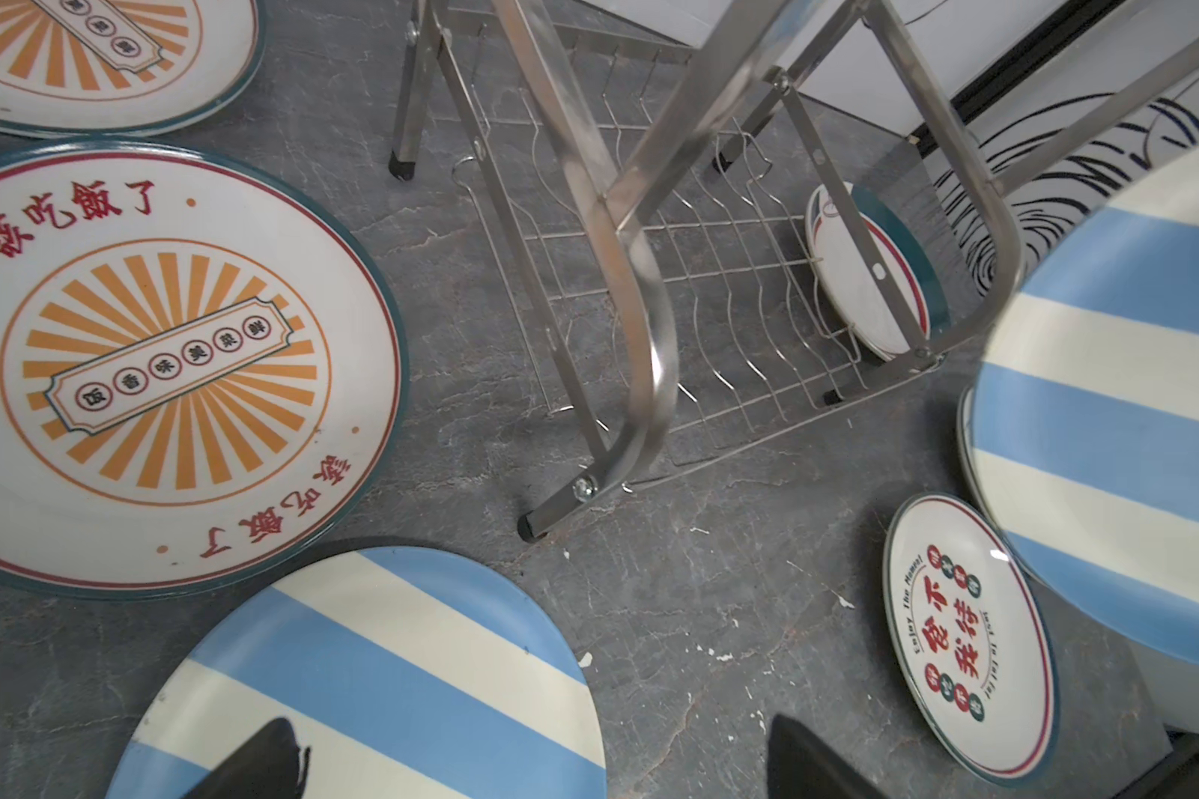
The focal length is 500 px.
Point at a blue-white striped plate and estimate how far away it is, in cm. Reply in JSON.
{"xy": [418, 672], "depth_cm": 23.5}
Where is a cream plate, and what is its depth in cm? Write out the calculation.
Location: (114, 335)
Edges: (114, 141), (114, 594)
Apparent size = 594 − 141 = 453 px
True size ≈ 19.3 cm
Distance from the camera = focal length × true size ÷ apparent size = 500 × 19.3 ÷ 453 = 21.3 cm
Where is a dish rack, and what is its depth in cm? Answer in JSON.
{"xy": [683, 272], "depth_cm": 40.5}
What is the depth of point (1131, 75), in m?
0.559
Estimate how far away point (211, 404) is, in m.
0.231
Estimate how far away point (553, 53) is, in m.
0.174
